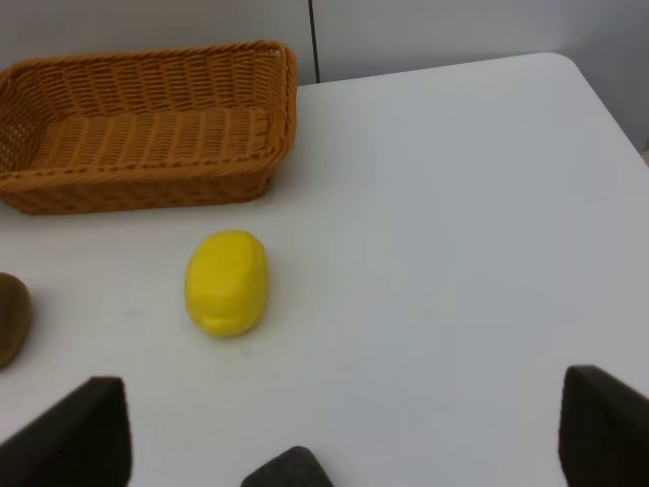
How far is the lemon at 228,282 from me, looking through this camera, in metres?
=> About 0.420 metres.
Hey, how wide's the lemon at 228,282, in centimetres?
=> About 6.1 centimetres.
